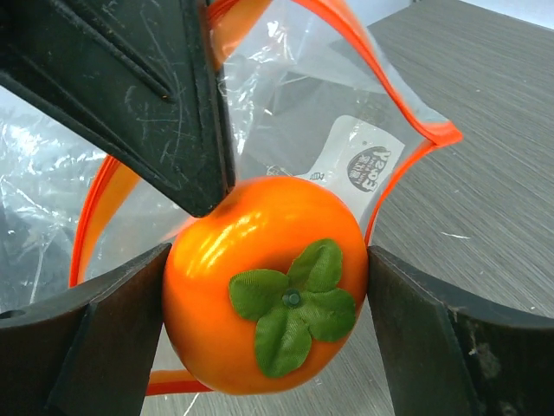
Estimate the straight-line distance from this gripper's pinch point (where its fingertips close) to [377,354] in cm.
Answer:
18.5

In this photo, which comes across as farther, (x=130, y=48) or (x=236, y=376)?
(x=236, y=376)

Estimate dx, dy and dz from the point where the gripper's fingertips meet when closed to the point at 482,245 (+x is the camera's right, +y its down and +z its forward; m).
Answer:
(0.196, 0.013, 0.162)

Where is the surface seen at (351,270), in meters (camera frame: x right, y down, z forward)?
(0.029, 0.021, 0.124)

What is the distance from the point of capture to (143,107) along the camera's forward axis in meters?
0.094

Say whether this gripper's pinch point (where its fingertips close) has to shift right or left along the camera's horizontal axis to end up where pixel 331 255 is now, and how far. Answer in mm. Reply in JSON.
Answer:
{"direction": "right", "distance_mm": 22}

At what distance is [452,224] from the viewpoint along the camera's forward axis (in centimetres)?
33.2

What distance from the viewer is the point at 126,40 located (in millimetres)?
87

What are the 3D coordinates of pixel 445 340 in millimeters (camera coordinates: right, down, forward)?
(41, 30, 80)

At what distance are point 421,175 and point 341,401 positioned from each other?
0.815ft

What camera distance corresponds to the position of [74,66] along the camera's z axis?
88 mm

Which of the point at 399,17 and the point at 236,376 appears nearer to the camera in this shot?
the point at 236,376

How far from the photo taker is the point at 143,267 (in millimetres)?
116

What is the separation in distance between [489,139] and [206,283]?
0.400 metres

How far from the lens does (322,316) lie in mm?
116

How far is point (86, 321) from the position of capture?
0.080 metres

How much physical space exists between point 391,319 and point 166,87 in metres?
0.101

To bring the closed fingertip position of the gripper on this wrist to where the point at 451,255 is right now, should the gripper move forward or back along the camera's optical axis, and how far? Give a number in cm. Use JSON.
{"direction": "forward", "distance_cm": 16.4}

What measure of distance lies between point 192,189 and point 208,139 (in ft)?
0.053

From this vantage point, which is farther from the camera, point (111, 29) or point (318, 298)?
point (318, 298)

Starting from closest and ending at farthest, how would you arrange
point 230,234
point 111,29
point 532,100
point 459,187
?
1. point 111,29
2. point 230,234
3. point 459,187
4. point 532,100

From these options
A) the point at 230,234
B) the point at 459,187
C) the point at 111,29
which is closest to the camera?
the point at 111,29

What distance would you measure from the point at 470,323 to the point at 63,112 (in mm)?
108

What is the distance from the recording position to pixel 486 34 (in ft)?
1.685

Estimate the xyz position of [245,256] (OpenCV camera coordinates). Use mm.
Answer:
(-9, 15, 110)

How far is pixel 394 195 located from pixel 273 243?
294 mm

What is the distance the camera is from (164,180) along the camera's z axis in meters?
0.102
